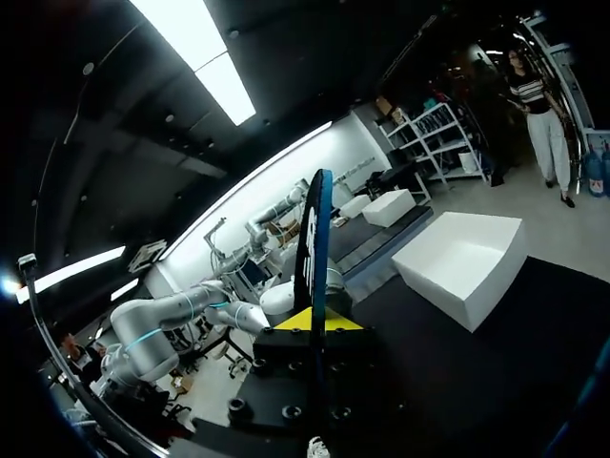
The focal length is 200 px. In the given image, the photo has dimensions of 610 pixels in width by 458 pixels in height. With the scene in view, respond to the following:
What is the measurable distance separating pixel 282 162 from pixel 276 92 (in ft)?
5.84

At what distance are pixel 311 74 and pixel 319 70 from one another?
207mm

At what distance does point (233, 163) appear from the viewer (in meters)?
4.34

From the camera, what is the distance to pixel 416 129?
3174 millimetres

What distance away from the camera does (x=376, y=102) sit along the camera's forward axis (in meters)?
4.30

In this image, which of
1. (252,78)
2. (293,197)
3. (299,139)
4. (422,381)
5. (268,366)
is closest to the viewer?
(268,366)

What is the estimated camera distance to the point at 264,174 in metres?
4.55

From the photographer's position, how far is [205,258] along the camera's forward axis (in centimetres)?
466.5

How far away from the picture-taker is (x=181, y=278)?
4.65m

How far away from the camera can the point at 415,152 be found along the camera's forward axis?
13.586ft

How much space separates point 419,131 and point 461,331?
3937 mm

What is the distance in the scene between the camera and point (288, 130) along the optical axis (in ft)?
14.23

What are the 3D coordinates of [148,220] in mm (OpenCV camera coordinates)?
(-4290, -352, 3647)

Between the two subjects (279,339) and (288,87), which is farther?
(288,87)

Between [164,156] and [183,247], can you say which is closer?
[164,156]

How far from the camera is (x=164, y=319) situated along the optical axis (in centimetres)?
36.0

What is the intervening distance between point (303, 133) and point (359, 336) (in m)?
4.97

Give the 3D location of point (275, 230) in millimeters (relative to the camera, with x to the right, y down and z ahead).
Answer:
(-975, -101, 4422)

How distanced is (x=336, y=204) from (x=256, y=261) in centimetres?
217.5

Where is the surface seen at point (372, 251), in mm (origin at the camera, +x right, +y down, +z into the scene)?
(328, 102, 1214)

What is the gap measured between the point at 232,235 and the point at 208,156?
203.9cm

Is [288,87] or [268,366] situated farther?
[288,87]

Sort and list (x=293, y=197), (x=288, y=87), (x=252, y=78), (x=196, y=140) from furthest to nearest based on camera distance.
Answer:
1. (x=288, y=87)
2. (x=196, y=140)
3. (x=252, y=78)
4. (x=293, y=197)
